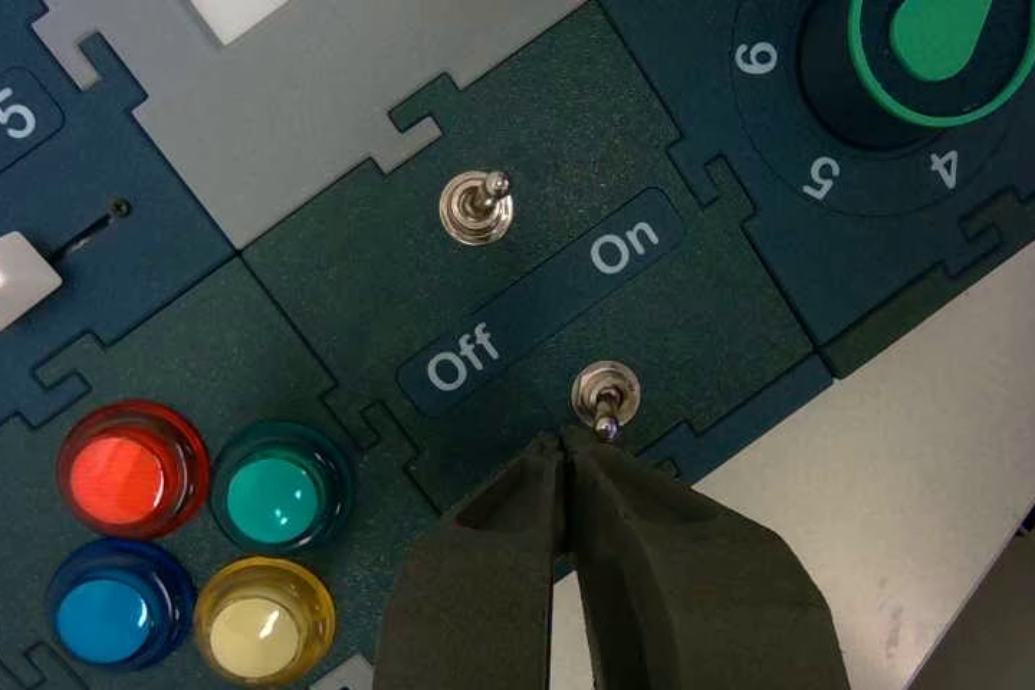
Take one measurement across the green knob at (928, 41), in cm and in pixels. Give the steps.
True size ≈ 1.9 cm
Opposite edges: (890, 41), (978, 41)
Apparent size = 978 - 890 = 88 px
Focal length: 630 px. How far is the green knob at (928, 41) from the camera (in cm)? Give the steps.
Depth = focal length · true size / apparent size = 630 · 1.9 / 88 = 13.6 cm
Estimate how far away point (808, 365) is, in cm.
15.5
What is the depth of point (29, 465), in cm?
14.2
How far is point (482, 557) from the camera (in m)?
0.080
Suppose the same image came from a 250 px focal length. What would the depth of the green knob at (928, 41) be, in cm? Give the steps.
Depth = focal length · true size / apparent size = 250 · 1.9 / 88 = 5.4 cm
